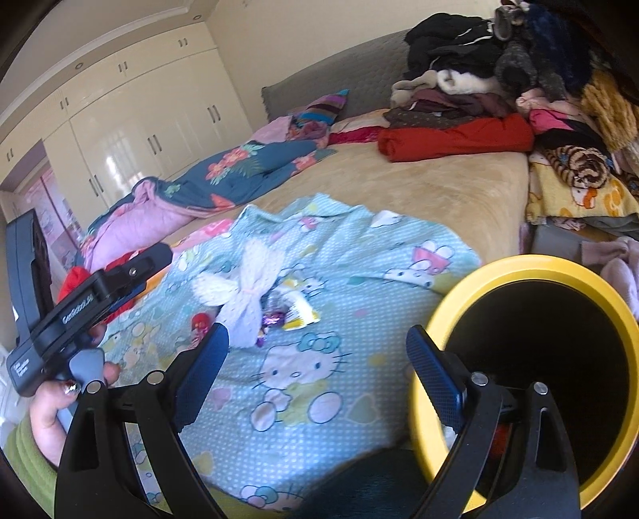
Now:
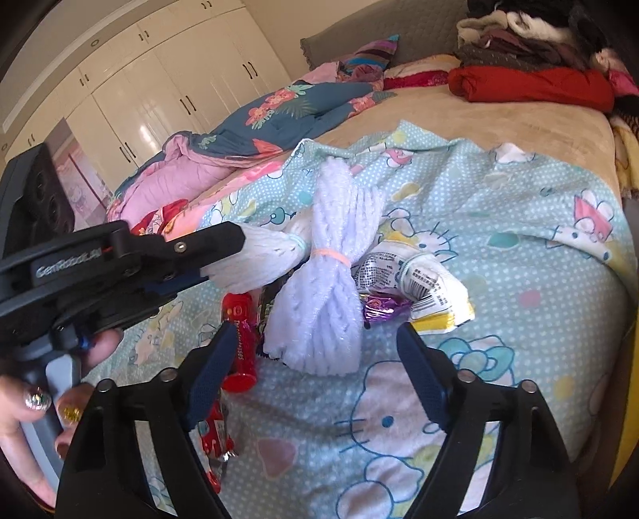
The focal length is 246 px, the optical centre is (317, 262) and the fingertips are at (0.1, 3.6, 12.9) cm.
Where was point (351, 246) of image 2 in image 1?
[259, 287]
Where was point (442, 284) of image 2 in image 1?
[297, 305]
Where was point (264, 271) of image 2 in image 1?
[213, 301]
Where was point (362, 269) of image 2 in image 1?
[267, 299]
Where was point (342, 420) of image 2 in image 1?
[254, 374]
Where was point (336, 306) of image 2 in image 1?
[247, 319]
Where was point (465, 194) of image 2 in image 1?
[341, 252]
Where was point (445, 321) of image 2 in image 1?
[299, 323]
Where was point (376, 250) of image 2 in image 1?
[274, 289]
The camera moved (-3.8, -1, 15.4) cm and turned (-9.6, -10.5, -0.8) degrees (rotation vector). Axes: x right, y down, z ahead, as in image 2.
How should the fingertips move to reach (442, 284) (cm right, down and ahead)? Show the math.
Same point in image 1: (297, 305)
Lens distortion: too large to triangulate
Depth by eye ≈ 11.5 cm
Right of the camera ≈ 6.5 cm
Down from the camera ≈ 1.2 cm
From the fingertips = (right, down, depth) - fingertips = (6.5, 1.2, 11.5) - (0.1, 3.6, 12.9) = (6.4, -2.4, -1.4) cm
Between the fingers? no
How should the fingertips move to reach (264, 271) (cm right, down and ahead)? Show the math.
Same point in image 1: (213, 301)
Lens distortion: too large to triangulate
Depth by eye ≈ 12.9 cm
Right of the camera = (x - centre x) × depth / focal length = (264 - 317) × 12.9 / 246 = -2.8 cm
Down from the camera = (y - centre y) × depth / focal length = (271 - 262) × 12.9 / 246 = 0.5 cm
From the fingertips = (right, down, depth) - fingertips = (-2.8, 0.5, 12.9) - (0.1, 3.6, 12.9) = (-2.9, -3.1, 0.0) cm
Between the fingers? no
